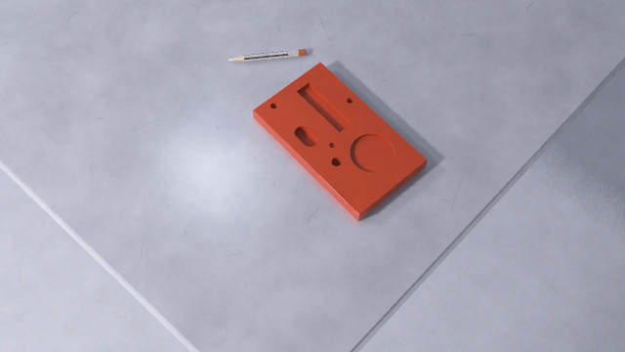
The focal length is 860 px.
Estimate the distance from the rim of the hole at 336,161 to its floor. 1.0 centimeters
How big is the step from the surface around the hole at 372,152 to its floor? 0.4 centimeters
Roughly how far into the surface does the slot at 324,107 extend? 0.7 centimeters
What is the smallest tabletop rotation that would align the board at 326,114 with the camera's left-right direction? 48 degrees
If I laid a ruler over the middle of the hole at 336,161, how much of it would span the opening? 1.1 centimeters
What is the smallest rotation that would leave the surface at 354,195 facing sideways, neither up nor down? 90 degrees
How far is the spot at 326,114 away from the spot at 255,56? 11.6 centimeters
